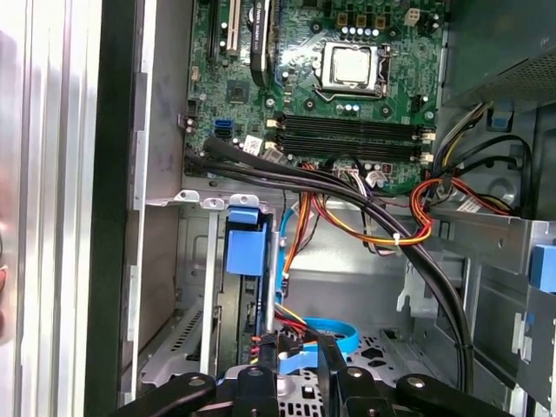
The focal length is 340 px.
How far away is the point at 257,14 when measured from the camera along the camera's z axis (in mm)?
268

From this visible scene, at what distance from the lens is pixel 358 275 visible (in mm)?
366

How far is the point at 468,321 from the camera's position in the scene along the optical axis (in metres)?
0.254

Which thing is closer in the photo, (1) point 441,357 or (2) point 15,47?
(1) point 441,357

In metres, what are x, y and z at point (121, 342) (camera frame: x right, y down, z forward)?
(-0.090, 0.074, 0.195)

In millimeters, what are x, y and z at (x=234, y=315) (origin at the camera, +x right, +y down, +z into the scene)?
(-27, 64, 213)

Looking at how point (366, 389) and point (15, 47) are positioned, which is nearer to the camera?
point (366, 389)

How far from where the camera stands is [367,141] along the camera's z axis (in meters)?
0.337

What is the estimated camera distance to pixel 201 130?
1.116 feet

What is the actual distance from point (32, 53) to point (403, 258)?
0.445 metres

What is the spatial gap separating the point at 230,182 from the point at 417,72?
21.6cm

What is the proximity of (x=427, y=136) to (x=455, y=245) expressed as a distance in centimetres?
10.6

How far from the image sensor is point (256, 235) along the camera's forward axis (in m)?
0.206

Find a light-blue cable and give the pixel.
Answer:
(334, 330)

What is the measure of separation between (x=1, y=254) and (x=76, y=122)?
0.543 ft

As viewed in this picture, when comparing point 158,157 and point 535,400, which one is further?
point 158,157

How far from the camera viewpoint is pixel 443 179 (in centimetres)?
30.4

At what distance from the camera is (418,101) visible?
333 mm
